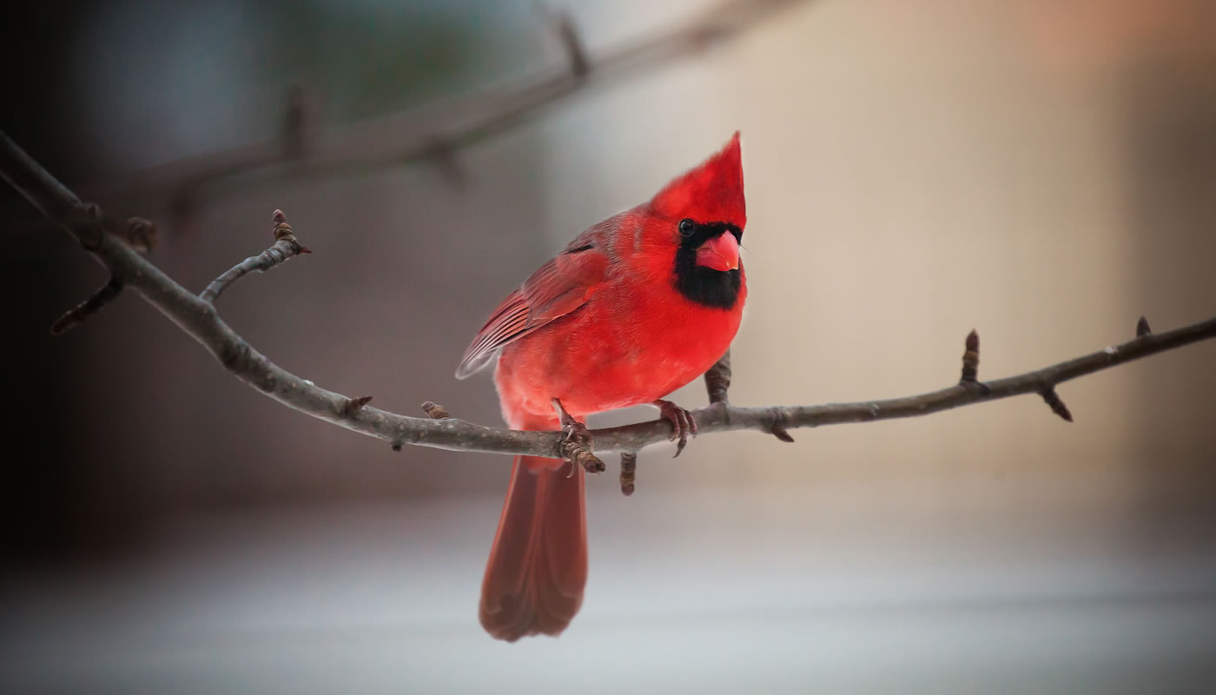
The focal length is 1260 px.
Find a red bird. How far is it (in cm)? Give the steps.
Location: (602, 363)
Edge pixels: (482, 622), (737, 133)
Size in the image = sqrt((737 - 482)^2 + (622 - 133)^2) = 551 px
True size ≈ 21.0 cm
Distance from the camera = focal length * true size / size in the image = 1260 * 21.0 / 551 = 48.0 cm
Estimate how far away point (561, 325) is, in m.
0.482
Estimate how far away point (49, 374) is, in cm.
64.0
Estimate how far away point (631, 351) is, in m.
0.465
